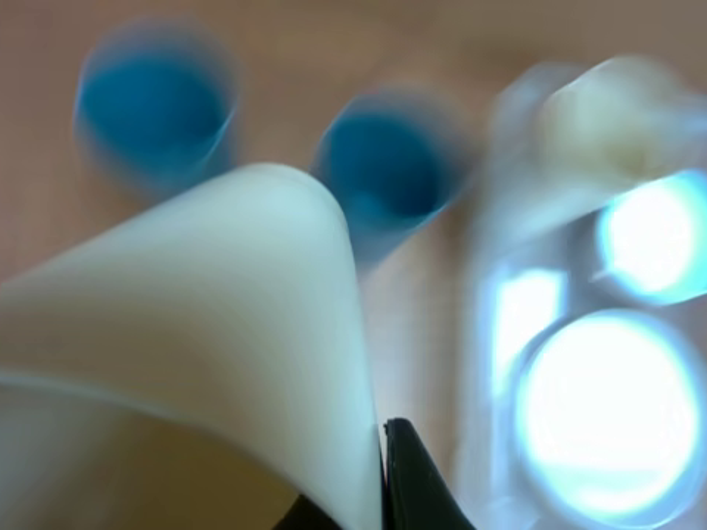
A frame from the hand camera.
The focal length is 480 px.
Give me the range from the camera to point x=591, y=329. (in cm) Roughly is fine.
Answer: 43
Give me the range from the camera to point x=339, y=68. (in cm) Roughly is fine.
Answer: 49
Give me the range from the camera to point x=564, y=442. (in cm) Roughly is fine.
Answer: 42
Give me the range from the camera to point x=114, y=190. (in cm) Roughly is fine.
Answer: 44
